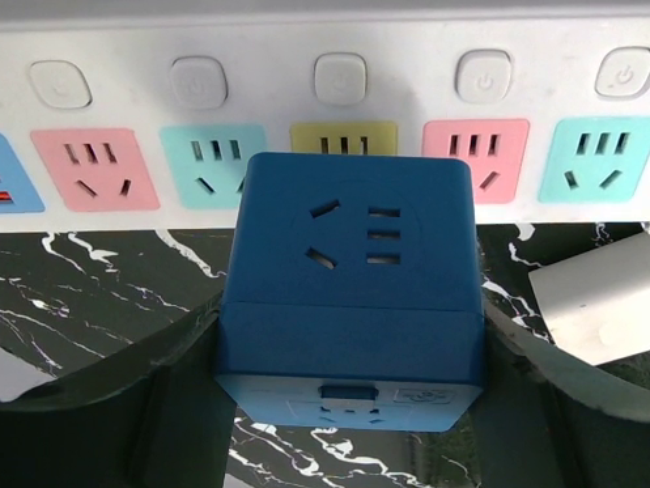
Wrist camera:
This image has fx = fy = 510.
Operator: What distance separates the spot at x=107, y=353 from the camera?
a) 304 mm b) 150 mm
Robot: a
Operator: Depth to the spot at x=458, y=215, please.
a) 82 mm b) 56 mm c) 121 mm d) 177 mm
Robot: c
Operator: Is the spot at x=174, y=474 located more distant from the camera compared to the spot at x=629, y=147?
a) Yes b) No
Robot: b
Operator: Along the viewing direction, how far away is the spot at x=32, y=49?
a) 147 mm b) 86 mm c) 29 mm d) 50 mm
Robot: a
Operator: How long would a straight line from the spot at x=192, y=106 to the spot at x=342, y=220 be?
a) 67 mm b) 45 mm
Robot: a
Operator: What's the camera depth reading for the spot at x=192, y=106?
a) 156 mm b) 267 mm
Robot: a
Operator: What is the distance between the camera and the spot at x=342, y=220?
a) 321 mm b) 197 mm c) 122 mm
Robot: c
